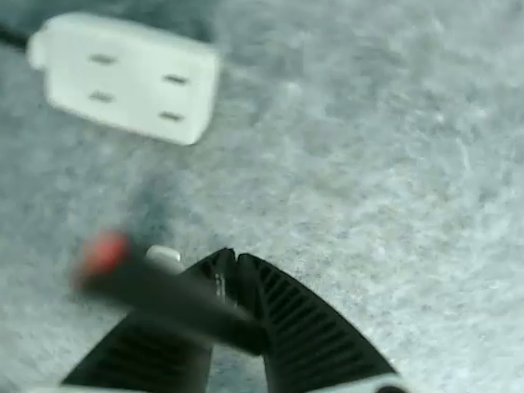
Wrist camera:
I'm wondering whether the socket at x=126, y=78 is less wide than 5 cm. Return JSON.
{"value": true}
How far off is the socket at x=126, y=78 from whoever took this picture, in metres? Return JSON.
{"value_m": 0.125}
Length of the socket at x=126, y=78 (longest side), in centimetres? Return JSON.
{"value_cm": 5.9}
